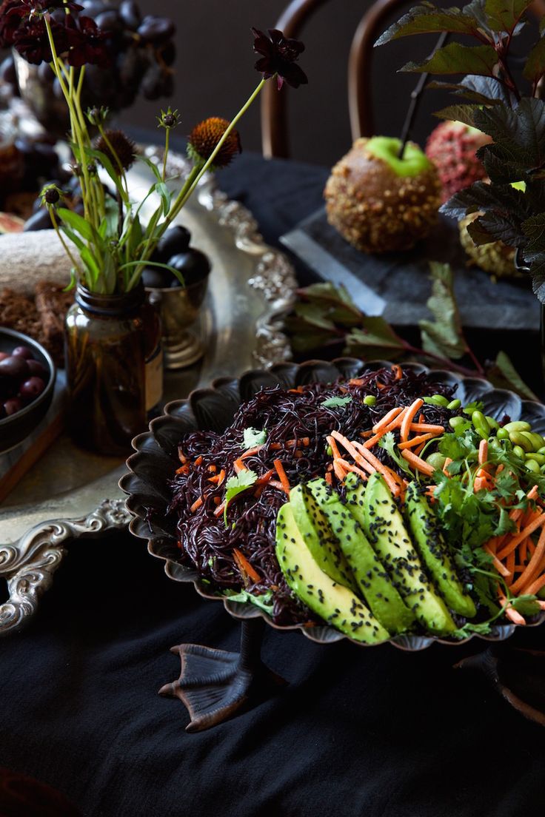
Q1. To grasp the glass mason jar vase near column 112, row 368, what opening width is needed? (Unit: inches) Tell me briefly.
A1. About 2.4 inches, judging by the image.

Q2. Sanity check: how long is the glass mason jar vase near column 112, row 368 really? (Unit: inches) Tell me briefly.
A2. About 3.9 inches, I think.

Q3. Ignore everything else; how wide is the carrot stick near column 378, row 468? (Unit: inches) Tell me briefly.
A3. Around 0.2 inches, I'd say.

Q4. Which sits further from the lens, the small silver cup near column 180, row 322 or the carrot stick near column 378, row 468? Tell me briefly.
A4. The small silver cup, I'd say.

